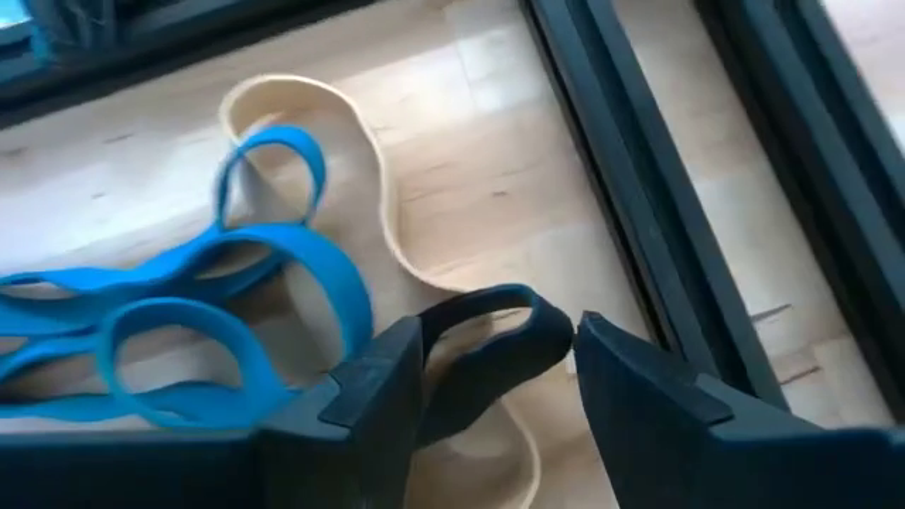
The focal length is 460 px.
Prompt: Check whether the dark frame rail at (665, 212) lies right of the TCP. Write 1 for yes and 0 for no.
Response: 1

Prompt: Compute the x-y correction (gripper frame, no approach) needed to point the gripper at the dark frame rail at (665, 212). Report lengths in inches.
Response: 1.9 in right / 0.8 in up

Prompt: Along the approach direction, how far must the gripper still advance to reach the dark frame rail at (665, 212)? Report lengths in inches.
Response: 1.2 in

